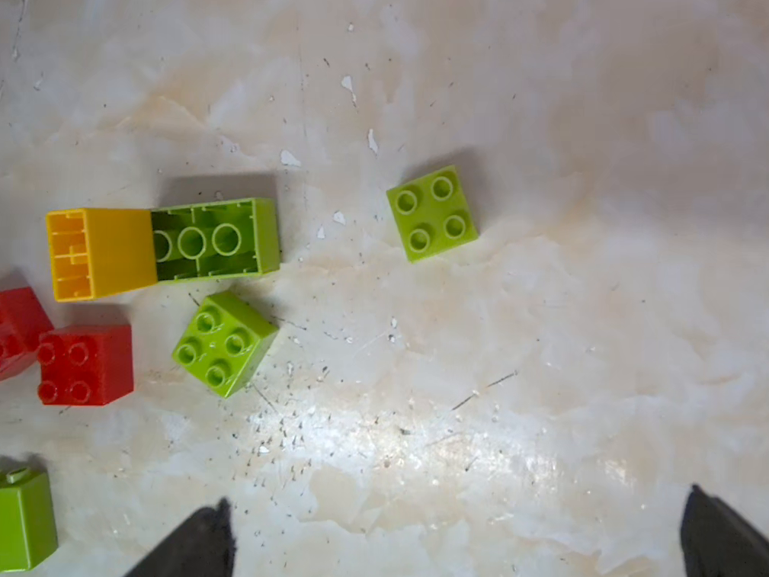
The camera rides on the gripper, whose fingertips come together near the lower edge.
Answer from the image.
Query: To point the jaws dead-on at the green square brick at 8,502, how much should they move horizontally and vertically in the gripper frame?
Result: left by 0.218m / down by 0.129m
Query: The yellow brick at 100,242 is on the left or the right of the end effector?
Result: left
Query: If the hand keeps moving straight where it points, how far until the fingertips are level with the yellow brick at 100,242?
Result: 0.110m
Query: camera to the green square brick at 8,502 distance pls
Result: 0.248m
